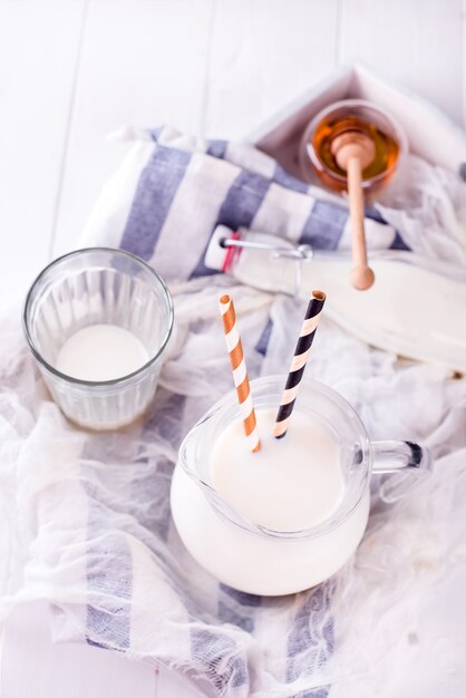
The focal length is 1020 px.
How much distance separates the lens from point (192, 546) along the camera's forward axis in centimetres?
80

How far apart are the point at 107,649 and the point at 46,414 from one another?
0.20 metres

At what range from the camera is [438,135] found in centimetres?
97

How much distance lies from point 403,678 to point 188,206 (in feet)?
1.42

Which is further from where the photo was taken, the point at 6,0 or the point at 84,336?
the point at 6,0

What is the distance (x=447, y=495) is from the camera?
838 mm

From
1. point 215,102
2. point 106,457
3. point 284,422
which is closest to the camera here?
point 284,422

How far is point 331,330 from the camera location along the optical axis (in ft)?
2.99

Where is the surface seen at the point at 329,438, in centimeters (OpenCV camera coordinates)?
(7, 7, 78)

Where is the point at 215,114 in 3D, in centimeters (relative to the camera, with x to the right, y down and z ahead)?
(-2, -24, 106)

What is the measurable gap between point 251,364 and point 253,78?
0.34 meters

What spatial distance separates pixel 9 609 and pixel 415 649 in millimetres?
313

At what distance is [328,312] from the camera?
91 centimetres

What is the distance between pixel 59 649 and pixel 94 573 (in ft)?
0.24

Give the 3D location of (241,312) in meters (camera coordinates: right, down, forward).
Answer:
(0.01, -0.03, 0.92)

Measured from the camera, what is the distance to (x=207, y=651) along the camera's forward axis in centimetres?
78

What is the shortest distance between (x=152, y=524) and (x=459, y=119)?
54 centimetres

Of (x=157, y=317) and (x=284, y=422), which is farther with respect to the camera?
(x=157, y=317)

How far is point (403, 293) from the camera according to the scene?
0.90 meters

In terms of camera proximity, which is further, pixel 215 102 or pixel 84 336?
pixel 215 102

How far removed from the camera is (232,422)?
0.78 metres

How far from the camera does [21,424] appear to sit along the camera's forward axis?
0.83m

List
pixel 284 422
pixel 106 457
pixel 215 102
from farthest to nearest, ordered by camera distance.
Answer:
1. pixel 215 102
2. pixel 106 457
3. pixel 284 422
